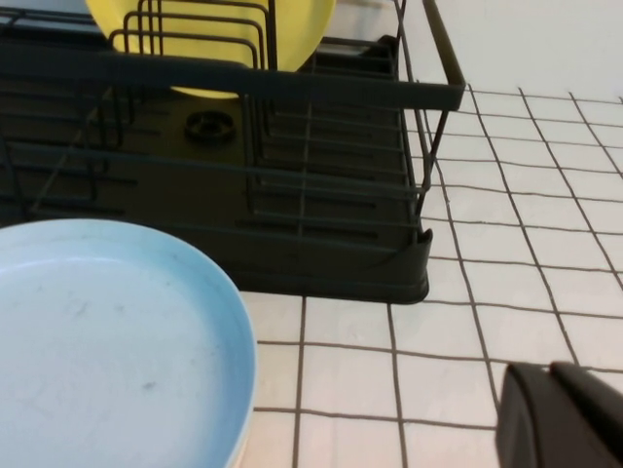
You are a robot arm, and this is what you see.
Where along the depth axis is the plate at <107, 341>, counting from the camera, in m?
Close to 0.275 metres.

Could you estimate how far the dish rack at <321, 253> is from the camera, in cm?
Approximately 32.8 centimetres.

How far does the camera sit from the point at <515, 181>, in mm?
Close to 461 millimetres.

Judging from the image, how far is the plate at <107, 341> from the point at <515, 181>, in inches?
Approximately 13.0 inches.

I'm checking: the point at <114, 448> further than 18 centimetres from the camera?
yes

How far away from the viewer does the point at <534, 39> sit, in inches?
Roughly 22.1 inches.

